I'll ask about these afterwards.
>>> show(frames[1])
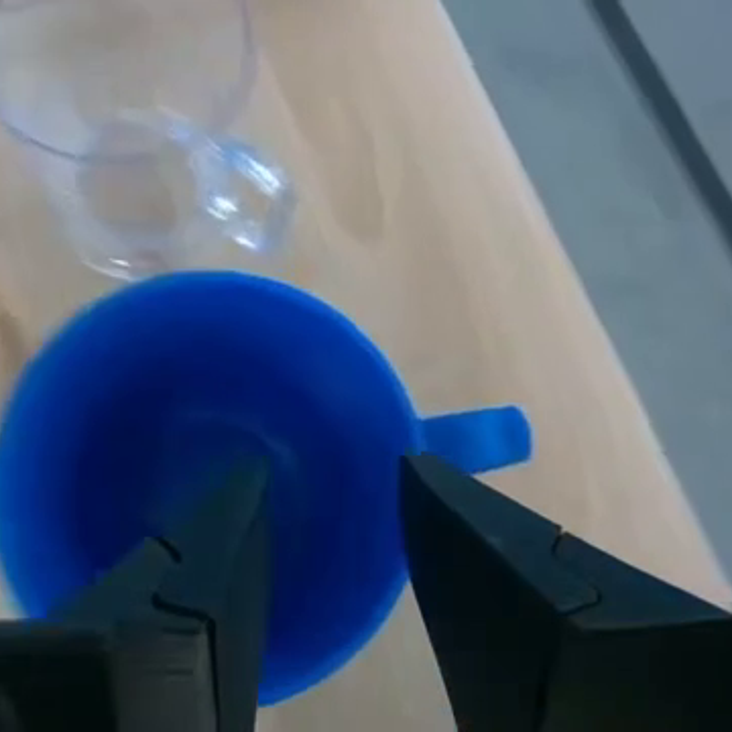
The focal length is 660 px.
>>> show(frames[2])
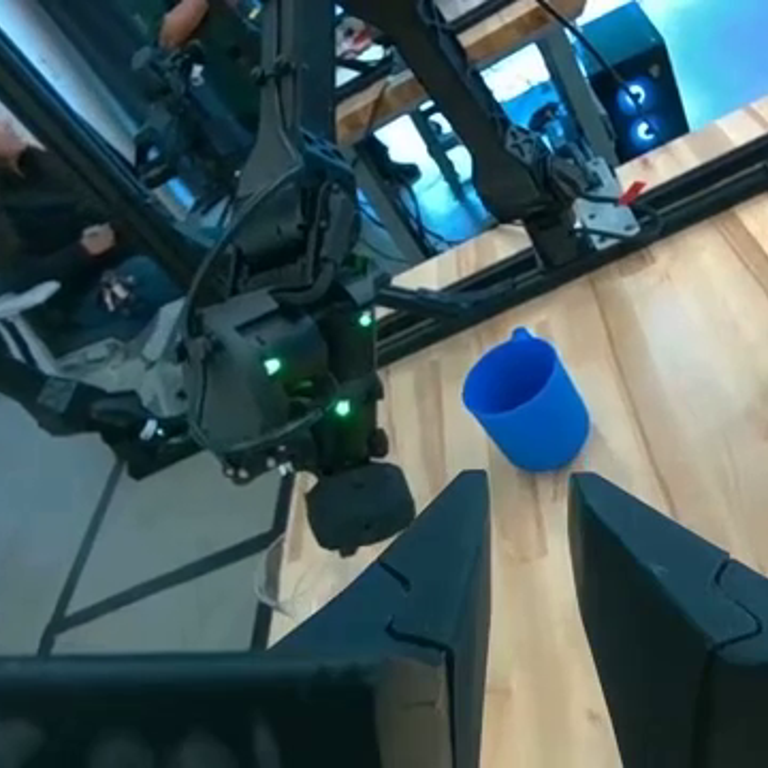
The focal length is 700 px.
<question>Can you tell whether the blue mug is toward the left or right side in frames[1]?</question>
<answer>Left</answer>
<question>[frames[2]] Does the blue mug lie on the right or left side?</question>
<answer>Right</answer>
